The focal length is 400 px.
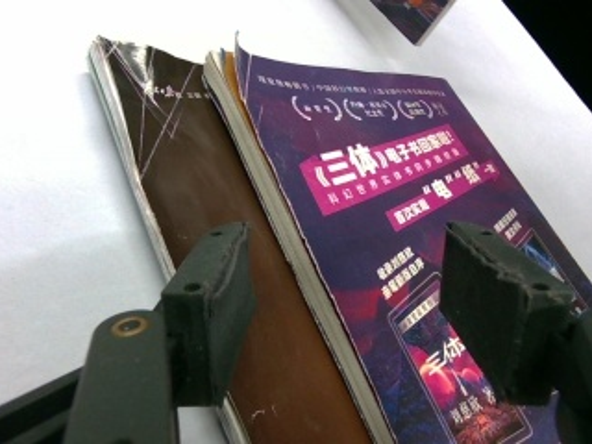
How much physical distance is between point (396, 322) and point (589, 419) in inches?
3.60

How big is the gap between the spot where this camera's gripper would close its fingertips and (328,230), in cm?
4.0

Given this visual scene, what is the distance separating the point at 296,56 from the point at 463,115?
12.0 cm

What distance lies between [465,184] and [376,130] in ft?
0.20

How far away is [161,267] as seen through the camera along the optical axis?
0.13 m

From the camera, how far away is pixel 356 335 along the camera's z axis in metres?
0.13

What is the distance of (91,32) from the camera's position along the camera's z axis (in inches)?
6.72

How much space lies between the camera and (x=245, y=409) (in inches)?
4.54

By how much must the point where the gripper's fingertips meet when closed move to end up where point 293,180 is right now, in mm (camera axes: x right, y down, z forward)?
(-16, -24, 42)

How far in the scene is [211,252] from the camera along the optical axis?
0.09 metres

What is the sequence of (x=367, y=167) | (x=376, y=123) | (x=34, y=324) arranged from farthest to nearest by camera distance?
(x=376, y=123) → (x=367, y=167) → (x=34, y=324)

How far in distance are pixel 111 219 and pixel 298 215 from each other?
6.3cm

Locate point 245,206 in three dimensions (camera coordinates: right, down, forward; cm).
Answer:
(-1.9, -0.6, 15.4)

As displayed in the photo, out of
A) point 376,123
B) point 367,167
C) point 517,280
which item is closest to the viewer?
point 517,280

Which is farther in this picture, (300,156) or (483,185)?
(483,185)

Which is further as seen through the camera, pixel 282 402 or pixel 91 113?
pixel 91 113

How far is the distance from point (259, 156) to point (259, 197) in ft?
0.05

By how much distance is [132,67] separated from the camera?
0.503 ft

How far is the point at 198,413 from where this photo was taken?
0.379ft

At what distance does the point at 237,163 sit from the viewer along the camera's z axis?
0.16 m

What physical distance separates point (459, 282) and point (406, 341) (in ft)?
0.20

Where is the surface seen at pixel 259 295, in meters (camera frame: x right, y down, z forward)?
(-0.012, 0.025, 0.138)

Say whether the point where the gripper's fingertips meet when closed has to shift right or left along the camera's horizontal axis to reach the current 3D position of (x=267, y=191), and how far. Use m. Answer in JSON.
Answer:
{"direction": "left", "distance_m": 0.025}

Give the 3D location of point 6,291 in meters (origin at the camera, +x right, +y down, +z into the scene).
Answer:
(-0.078, 0.019, 0.111)

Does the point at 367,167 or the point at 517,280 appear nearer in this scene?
the point at 517,280

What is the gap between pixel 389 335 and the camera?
0.14 metres

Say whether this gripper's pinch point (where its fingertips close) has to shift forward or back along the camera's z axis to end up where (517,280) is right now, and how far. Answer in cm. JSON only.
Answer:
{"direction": "back", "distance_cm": 4.1}
